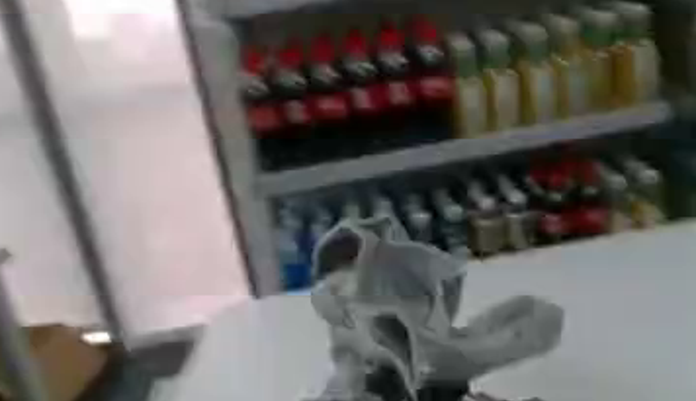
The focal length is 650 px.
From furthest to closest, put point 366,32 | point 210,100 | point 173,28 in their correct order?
1. point 173,28
2. point 366,32
3. point 210,100

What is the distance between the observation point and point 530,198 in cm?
140.8

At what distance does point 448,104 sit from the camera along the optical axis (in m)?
1.349

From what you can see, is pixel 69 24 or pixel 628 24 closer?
pixel 628 24

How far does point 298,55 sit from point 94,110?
0.871m

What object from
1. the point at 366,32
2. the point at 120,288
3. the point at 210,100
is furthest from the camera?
the point at 120,288

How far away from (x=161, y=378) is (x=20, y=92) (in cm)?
96.4

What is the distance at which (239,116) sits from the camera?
4.458 feet

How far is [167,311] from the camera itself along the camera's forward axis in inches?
84.35

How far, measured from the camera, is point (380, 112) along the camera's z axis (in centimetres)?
134.1

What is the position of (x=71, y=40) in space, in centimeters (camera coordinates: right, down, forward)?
(-78.6, -45.5, 188.6)

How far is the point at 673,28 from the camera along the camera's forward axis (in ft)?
4.139

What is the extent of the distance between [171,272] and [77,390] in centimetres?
44.6

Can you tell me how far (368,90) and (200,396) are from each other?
919 mm

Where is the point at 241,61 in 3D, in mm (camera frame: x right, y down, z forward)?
(-220, -288, 1367)

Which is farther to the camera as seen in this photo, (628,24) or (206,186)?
(206,186)

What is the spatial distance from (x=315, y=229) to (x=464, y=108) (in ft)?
1.388

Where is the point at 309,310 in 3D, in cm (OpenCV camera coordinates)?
(-3.4, 10.0, 58.6)

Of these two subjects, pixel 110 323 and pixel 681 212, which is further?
pixel 110 323

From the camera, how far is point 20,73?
6.238ft

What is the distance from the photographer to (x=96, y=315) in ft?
7.058

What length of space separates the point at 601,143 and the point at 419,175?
44.7 centimetres

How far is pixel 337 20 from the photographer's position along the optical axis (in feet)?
5.148
